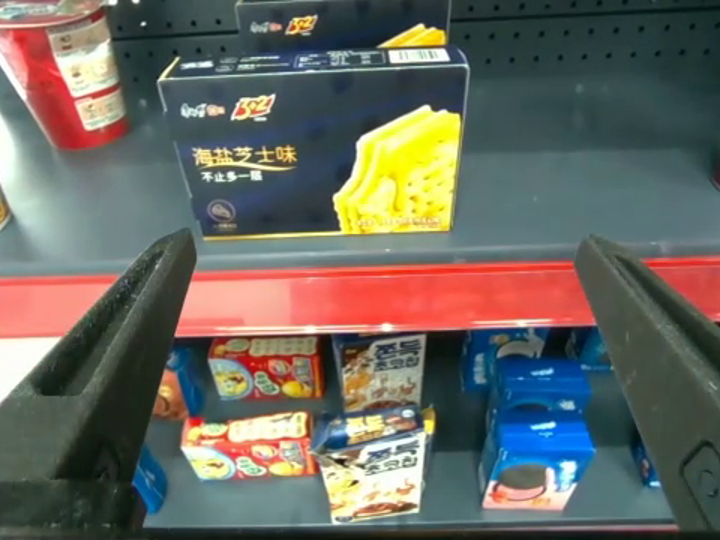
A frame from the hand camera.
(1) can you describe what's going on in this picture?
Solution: two dark gripper fingers reach in from the sides toward a shelving unit stocked with packaged snacks. the upper shelf has a red-trimmed front edge and holds a navy box with yellow crackers pictured on it, with a similar one behind. below it are red, blue and brown-and-white boxes.
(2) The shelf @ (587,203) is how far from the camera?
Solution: 33.6 cm.
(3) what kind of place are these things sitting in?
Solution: on dark grey store-style shelves
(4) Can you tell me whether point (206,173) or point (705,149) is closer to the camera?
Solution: Point (206,173).
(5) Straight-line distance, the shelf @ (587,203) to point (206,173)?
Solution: 24.6 cm.
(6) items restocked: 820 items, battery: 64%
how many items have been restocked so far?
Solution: 820 items have been restocked so far.
